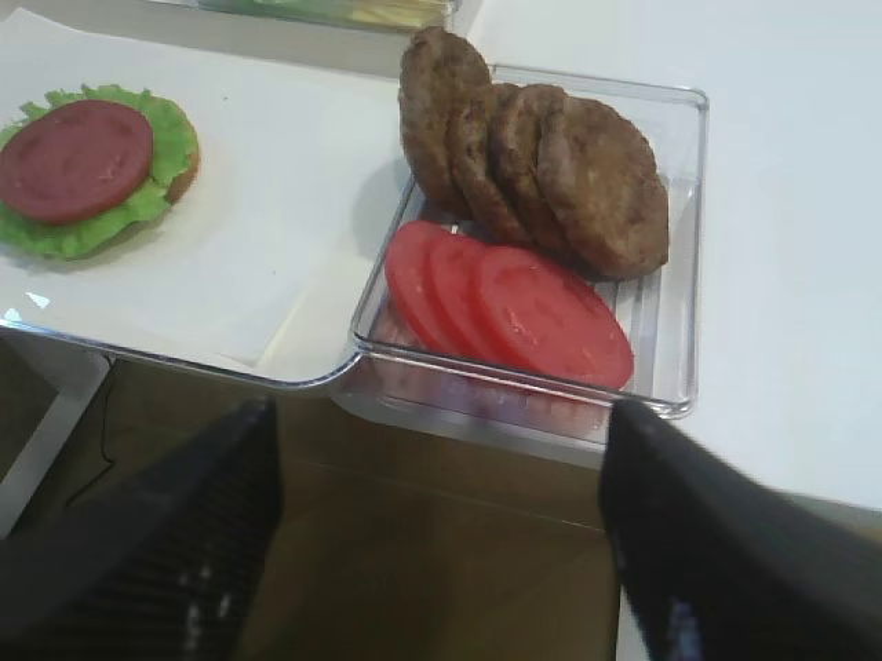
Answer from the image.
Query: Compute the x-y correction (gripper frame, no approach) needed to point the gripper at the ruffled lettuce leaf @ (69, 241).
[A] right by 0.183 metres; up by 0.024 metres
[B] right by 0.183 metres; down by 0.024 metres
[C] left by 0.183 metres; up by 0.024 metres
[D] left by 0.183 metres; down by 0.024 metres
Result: [D] left by 0.183 metres; down by 0.024 metres
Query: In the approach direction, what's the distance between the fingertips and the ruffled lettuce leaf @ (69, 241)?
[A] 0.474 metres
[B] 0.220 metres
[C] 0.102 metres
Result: [B] 0.220 metres
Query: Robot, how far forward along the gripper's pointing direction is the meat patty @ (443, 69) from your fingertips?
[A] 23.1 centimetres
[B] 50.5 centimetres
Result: [A] 23.1 centimetres
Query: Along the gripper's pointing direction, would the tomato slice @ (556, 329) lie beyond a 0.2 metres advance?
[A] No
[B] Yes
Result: [A] No
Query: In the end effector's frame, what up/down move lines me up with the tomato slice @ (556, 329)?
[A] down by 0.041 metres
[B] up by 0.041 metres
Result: [A] down by 0.041 metres
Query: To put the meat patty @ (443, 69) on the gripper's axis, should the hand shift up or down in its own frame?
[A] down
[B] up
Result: [B] up
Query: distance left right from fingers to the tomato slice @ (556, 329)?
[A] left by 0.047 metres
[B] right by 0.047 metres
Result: [B] right by 0.047 metres
